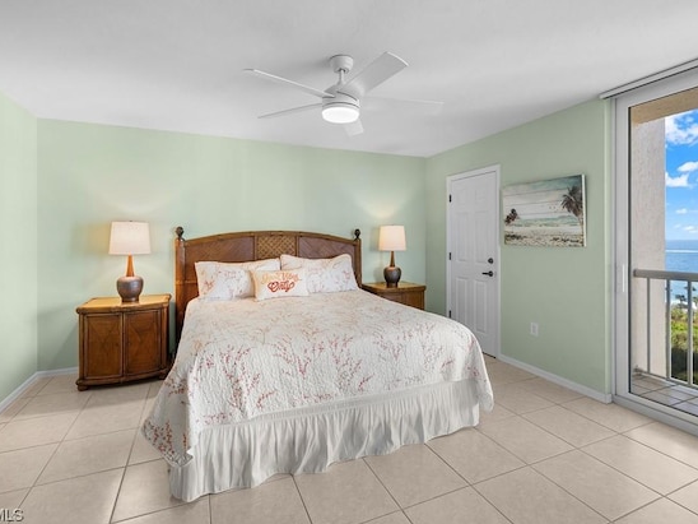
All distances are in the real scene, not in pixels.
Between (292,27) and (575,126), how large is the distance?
8.36 feet

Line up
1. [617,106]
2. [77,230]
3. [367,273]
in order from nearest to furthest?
[617,106], [77,230], [367,273]

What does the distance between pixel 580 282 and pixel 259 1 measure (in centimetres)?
316

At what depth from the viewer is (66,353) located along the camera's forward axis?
3395 millimetres

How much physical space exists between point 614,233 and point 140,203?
4322 mm

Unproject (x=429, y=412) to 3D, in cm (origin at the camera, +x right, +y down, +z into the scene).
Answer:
(53, 99, 236)

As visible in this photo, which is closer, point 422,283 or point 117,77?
point 117,77

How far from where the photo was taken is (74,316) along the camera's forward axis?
341 centimetres

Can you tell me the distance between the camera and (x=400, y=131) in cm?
378

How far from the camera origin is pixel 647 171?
3297 millimetres

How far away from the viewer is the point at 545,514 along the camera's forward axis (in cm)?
173

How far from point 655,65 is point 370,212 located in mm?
2931

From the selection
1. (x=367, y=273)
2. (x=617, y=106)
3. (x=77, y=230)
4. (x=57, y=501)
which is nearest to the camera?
(x=57, y=501)

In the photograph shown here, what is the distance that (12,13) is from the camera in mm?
1776

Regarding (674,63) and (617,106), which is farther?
(617,106)

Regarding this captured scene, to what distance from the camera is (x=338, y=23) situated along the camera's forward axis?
189cm

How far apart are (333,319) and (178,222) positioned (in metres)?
2.22

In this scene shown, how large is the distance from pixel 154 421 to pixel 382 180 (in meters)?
3.74

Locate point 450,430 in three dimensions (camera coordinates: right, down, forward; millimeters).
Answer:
(679, 1131, 2423)

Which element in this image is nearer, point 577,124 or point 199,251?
point 577,124

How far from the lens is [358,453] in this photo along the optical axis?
2.16 m

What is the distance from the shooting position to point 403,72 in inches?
95.8

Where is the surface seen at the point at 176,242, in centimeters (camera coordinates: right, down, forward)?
(-179, -20, 365)
